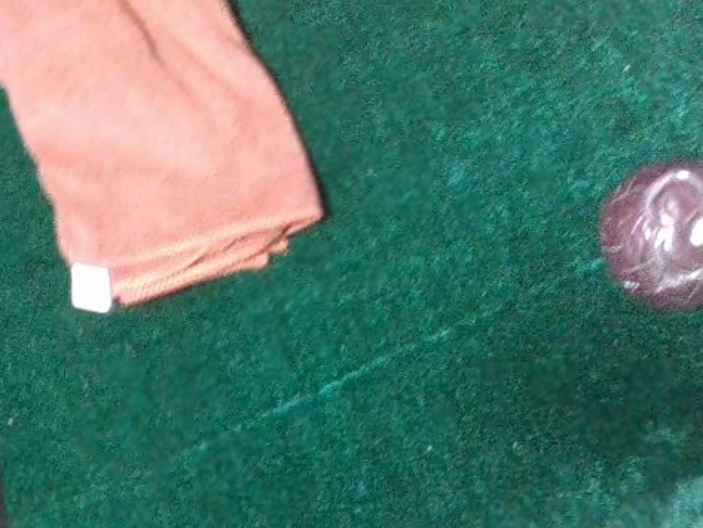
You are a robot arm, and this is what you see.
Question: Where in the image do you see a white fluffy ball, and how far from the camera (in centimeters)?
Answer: This photo doesn't show any white fluffy ball.

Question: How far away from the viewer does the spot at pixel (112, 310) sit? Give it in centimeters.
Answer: 38.9 centimeters.

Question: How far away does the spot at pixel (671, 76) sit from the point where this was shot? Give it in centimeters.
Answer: 40.0 centimeters.

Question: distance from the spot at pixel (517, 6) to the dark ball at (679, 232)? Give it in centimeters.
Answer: 12.1 centimeters.

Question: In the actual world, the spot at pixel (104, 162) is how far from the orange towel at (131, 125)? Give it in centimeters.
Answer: 1.9 centimeters.

